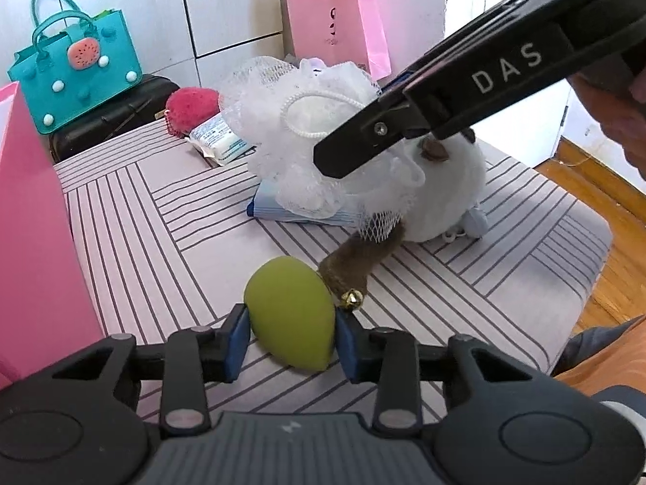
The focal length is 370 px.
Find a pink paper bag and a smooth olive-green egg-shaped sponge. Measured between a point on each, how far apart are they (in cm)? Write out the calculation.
Pink paper bag: pixel (336, 25), depth ≈ 84.3 cm
Smooth olive-green egg-shaped sponge: pixel (287, 298), depth ≈ 14.7 cm
Difference in the image plane ≈ 57.4 cm
Depth difference = 84.3 - 14.7 = 69.6 cm
Distance = sqrt(difference in the image plane^2 + depth difference^2) = sqrt(57.4^2 + 69.6^2) = 90.2 cm
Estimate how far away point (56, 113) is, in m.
0.68
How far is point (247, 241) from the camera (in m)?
0.23
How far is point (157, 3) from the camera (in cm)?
83.8
